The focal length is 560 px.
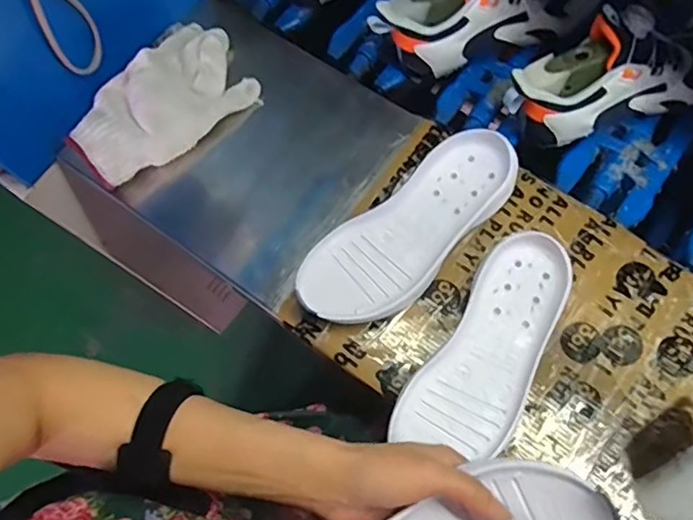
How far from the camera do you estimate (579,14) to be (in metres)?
0.576

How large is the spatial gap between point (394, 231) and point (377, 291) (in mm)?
57

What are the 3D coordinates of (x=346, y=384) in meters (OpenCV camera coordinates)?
(0.002, 0.267, 1.181)

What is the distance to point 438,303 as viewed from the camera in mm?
490

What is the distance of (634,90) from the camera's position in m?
0.511

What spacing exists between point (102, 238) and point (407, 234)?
0.403m

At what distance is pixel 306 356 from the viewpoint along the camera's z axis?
3.885ft

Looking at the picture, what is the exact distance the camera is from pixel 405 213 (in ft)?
1.659

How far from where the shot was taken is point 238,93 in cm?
57.8

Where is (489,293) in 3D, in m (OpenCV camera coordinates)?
(0.120, 0.030, 0.465)

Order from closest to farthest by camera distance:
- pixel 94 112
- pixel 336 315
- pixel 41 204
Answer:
pixel 336 315
pixel 94 112
pixel 41 204

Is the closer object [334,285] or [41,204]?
[334,285]

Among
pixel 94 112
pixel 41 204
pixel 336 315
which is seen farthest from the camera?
pixel 41 204

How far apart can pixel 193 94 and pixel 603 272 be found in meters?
0.416

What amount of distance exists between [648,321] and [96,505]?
440 mm

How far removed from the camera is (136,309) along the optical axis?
4.723 feet

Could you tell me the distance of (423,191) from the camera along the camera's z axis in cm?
50.6

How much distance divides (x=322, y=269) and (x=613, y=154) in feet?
1.030

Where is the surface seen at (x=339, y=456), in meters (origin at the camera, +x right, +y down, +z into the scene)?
(-0.004, 0.127, 0.354)

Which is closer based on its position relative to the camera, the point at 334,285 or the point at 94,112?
the point at 334,285

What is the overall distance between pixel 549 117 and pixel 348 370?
295 millimetres

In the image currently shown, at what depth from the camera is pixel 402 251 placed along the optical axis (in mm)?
501

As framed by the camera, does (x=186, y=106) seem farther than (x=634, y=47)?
Yes
